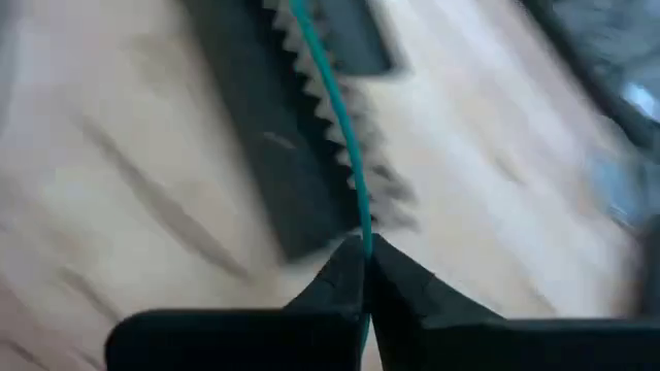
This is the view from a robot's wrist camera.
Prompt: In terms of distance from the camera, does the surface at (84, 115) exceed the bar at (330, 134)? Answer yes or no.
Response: No.

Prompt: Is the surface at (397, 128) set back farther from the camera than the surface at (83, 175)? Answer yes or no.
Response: Yes.

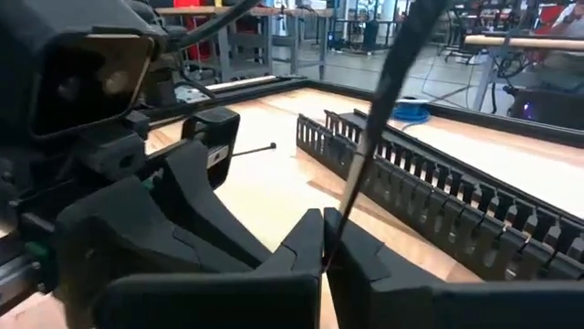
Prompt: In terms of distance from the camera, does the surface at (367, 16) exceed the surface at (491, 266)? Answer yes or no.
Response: Yes.

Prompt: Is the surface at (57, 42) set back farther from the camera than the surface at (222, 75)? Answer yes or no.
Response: No.

